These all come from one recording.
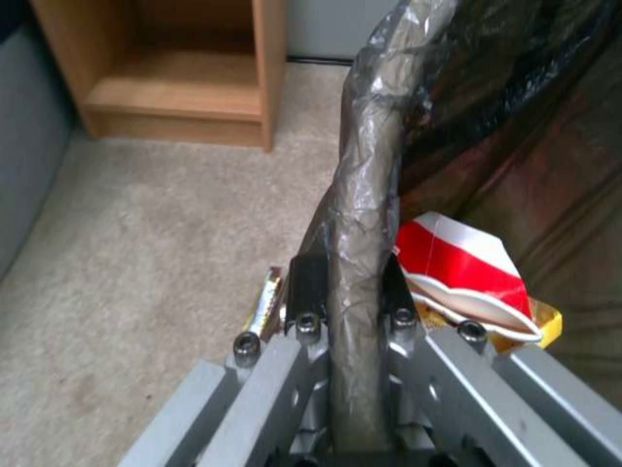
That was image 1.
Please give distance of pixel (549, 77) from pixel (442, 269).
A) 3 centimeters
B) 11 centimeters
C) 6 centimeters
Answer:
B
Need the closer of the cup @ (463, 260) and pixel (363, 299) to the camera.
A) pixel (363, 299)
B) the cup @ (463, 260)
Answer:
A
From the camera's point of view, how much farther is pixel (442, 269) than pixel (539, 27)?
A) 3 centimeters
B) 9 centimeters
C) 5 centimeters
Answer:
B
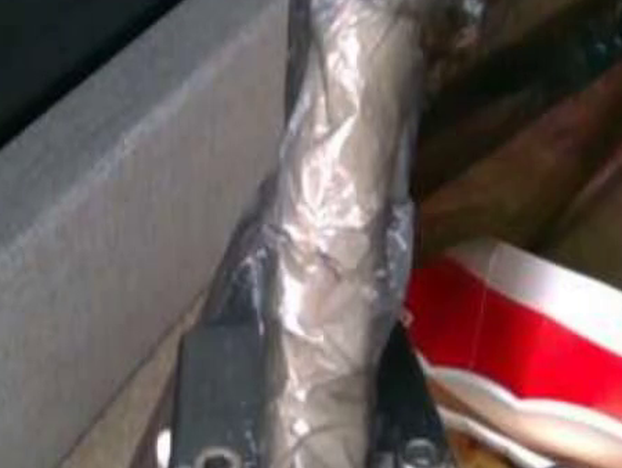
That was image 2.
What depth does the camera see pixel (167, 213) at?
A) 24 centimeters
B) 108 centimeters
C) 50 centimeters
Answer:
C
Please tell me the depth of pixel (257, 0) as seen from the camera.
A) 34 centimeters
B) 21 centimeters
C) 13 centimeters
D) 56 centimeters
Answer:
D
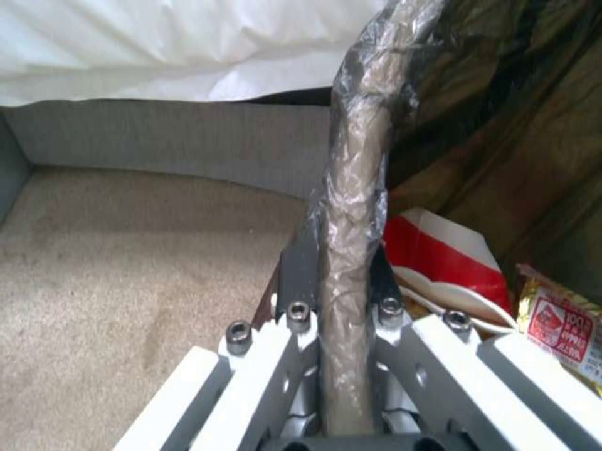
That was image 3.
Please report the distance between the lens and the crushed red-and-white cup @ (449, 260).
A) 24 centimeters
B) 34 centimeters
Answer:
A
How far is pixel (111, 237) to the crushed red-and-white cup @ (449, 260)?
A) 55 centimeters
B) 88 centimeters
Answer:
A
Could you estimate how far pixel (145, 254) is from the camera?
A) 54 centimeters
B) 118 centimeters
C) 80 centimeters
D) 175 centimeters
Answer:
A
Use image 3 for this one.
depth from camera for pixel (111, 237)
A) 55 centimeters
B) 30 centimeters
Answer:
A
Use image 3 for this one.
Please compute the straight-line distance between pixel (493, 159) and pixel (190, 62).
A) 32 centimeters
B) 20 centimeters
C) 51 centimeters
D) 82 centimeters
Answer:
A
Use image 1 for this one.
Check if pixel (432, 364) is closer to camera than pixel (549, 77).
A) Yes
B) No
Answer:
A
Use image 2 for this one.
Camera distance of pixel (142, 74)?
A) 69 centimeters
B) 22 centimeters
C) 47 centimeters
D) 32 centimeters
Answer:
C
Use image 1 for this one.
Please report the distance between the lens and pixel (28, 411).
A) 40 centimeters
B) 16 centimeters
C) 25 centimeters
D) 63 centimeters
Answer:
A
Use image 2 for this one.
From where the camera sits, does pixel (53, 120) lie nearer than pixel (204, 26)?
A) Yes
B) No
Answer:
A
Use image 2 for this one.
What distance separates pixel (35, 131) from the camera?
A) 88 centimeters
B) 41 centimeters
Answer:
B
